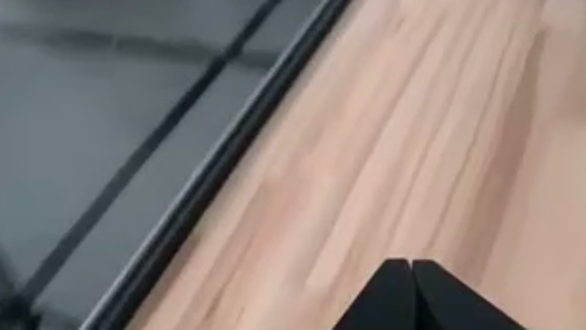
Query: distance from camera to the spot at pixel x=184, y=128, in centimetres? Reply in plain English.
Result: The z-distance from the camera to the spot at pixel x=184, y=128 is 222.9 centimetres.
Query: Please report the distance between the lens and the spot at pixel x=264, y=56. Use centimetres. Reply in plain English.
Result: The spot at pixel x=264, y=56 sits 242.4 centimetres from the camera.
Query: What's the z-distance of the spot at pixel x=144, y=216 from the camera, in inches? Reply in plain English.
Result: Relative to the camera, the spot at pixel x=144, y=216 sits at a depth of 77.6 inches.
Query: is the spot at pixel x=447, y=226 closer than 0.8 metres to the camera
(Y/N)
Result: Y
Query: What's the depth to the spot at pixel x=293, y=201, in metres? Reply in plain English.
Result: The spot at pixel x=293, y=201 is at a depth of 0.586 metres.
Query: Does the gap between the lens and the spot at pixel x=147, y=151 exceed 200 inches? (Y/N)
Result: N
